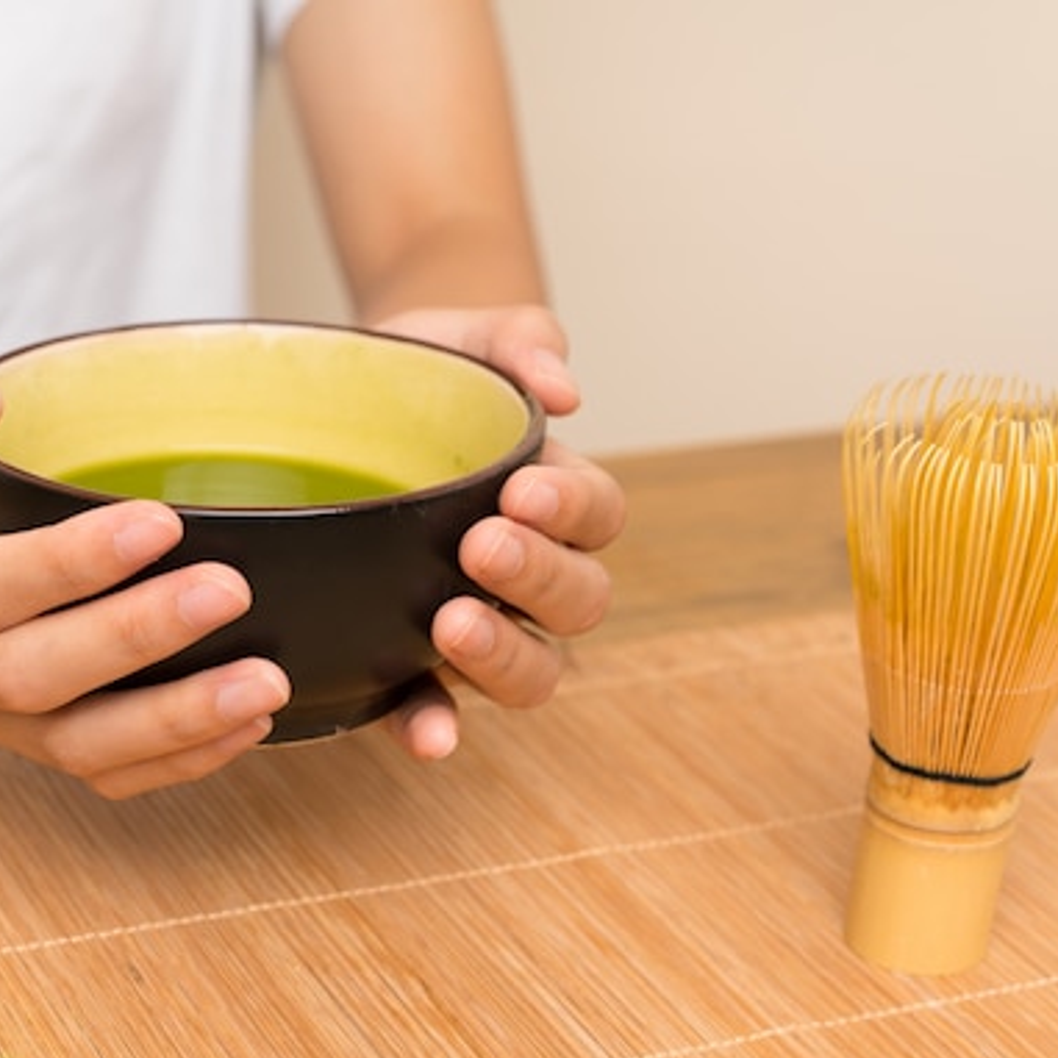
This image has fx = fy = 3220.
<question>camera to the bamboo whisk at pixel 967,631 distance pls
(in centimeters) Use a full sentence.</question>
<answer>The bamboo whisk at pixel 967,631 has a depth from the camera of 60.2 centimeters.</answer>
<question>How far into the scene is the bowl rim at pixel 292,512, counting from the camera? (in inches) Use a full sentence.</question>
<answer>The camera is separated from the bowl rim at pixel 292,512 by 22.9 inches.</answer>
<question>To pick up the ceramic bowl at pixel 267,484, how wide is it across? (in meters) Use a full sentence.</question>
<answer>The real width of the ceramic bowl at pixel 267,484 is roughly 0.098 meters.</answer>
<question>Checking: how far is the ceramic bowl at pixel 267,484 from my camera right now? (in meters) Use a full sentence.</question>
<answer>In this image, the depth of the ceramic bowl at pixel 267,484 is roughly 0.667 meters.</answer>
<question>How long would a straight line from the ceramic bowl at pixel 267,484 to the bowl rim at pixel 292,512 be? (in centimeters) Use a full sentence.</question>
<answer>The distance from the ceramic bowl at pixel 267,484 to the bowl rim at pixel 292,512 is 8.5 centimeters.</answer>
